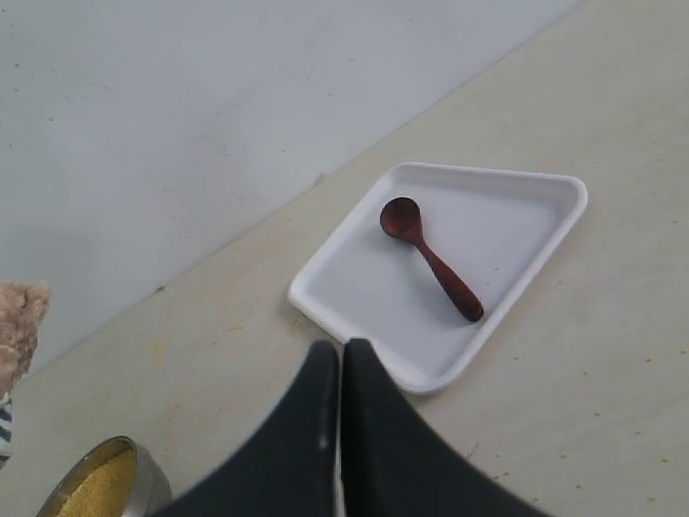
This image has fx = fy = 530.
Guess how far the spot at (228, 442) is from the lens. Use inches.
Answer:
18.0
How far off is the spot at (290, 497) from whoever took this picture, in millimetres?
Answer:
62
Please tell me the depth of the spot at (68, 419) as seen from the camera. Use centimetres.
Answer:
71.3
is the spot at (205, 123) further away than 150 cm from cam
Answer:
no
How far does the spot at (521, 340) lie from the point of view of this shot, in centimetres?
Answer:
33.8
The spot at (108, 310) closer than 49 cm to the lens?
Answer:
no
